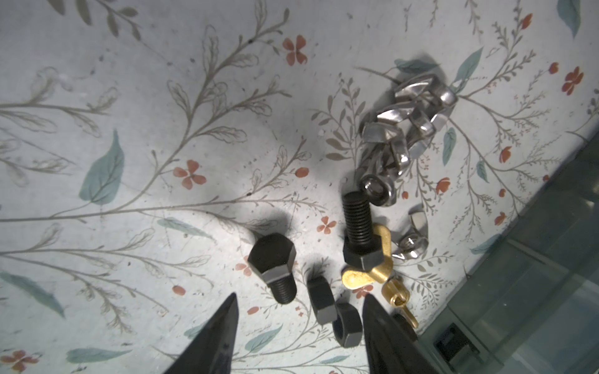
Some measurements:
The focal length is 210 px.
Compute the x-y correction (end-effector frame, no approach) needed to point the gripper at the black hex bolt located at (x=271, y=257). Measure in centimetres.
1.4 centimeters left, 0.7 centimeters up

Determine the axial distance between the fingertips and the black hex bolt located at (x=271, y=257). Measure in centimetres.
roughly 2.3 centimeters

